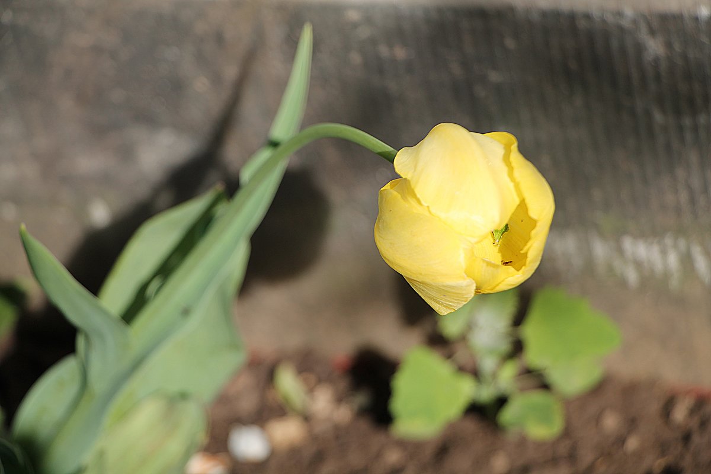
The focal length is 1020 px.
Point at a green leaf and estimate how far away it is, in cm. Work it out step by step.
Position in the image: (231, 214)
Edge pixels: (146, 348), (311, 35)
Size in the image = sqrt((311 - 146)^2 + (348 - 35)^2) = 354 px
Actual size ≈ 13.7 cm
Distance = focal length * actual size / size in the image = 1020 * 13.7 / 354 = 39.5 cm
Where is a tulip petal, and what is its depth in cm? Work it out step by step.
Position in the image: (525, 215)
Edge pixels: (515, 137), (525, 279)
Size in the image = sqrt((525 - 515)^2 + (279 - 137)^2) = 142 px
Actual size ≈ 4.5 cm
Distance = focal length * actual size / size in the image = 1020 * 4.5 / 142 = 32.3 cm
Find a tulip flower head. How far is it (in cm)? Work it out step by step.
Position in the image: (463, 216)
Edge pixels: (419, 292), (511, 135)
Size in the image = sqrt((511 - 419)^2 + (292 - 135)^2) = 182 px
Actual size ≈ 5.7 cm
Distance = focal length * actual size / size in the image = 1020 * 5.7 / 182 = 31.9 cm
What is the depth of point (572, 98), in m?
0.460
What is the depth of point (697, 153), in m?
0.473
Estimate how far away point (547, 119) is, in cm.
47.2
